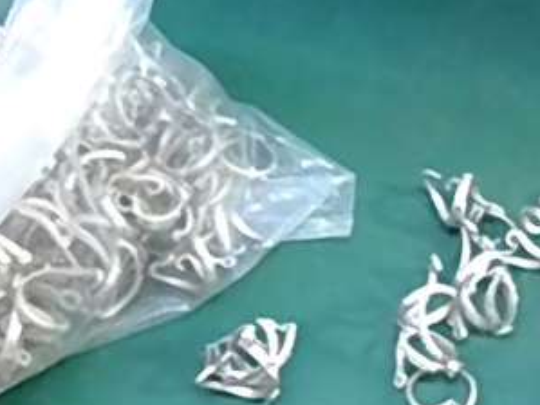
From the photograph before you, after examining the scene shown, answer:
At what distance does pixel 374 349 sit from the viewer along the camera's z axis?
1.151ft

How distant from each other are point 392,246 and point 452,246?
22 mm

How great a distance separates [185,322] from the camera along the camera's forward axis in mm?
361

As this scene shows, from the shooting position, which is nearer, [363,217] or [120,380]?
[120,380]

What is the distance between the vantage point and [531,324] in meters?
0.351

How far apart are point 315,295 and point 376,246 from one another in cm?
3.2

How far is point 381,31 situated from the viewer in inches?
18.29

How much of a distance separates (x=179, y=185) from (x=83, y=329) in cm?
6.3

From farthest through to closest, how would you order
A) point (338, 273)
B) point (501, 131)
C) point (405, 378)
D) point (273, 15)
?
point (273, 15) > point (501, 131) > point (338, 273) > point (405, 378)

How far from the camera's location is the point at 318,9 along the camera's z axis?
478 mm

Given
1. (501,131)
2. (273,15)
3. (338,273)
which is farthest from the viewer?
(273,15)

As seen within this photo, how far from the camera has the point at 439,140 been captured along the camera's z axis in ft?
1.360

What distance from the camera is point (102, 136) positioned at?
1.202 ft

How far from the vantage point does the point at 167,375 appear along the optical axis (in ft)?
1.154

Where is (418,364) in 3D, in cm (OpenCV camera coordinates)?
(4.9, 5.4, 33.6)

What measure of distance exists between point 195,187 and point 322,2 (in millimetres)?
144

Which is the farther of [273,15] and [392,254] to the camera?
[273,15]

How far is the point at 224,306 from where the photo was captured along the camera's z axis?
1.194ft

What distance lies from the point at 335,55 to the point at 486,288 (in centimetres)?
14.9

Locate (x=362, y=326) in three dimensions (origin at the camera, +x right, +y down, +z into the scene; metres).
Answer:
(0.033, 0.044, 0.358)

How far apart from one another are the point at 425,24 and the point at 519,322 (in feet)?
0.555

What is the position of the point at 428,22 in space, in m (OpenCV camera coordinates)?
(0.074, -0.084, 0.465)
